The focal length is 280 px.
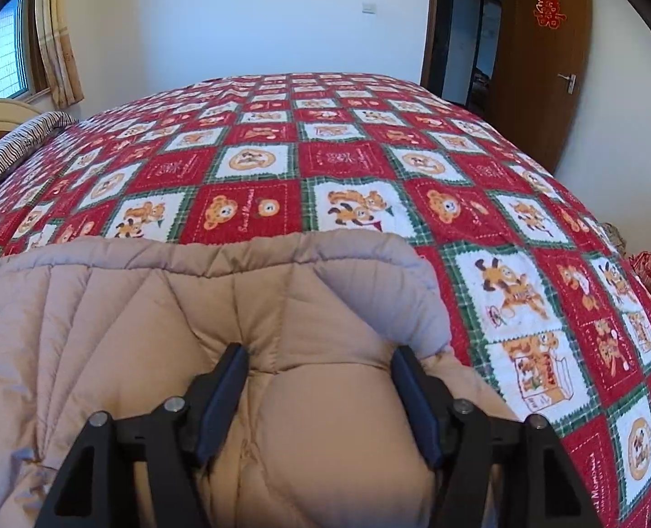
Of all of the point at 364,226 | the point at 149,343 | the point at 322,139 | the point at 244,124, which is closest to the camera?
the point at 149,343

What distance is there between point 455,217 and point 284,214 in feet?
0.446

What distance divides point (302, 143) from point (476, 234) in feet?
0.692

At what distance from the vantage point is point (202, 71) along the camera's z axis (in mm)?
1338

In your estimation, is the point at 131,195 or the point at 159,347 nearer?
the point at 159,347

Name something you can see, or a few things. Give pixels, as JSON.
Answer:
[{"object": "brown door", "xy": [539, 62]}]

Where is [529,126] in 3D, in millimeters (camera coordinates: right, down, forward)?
(1483, -1026, 1432)

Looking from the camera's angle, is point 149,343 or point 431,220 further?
point 431,220

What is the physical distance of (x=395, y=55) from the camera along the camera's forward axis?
1.464 m

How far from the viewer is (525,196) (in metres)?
0.250

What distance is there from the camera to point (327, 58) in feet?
4.742

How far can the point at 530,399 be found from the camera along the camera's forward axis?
10.3cm

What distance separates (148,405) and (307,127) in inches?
14.04

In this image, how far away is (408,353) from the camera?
97 millimetres

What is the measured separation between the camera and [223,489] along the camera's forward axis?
6.0 cm

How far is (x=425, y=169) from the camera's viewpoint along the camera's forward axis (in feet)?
0.865

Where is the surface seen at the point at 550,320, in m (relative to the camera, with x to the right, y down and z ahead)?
(0.148, 0.034, 0.136)

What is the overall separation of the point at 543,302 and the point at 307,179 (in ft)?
0.694
